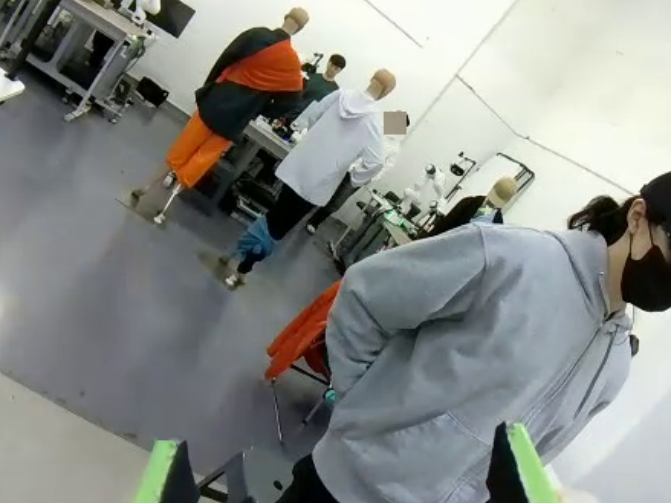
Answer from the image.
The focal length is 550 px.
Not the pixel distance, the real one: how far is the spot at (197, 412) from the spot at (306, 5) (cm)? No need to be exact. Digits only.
446

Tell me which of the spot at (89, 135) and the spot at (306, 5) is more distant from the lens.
spot at (306, 5)

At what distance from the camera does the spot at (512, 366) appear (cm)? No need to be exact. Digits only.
81

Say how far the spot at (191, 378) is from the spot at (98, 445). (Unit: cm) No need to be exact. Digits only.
72

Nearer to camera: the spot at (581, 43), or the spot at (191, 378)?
spot at (191, 378)

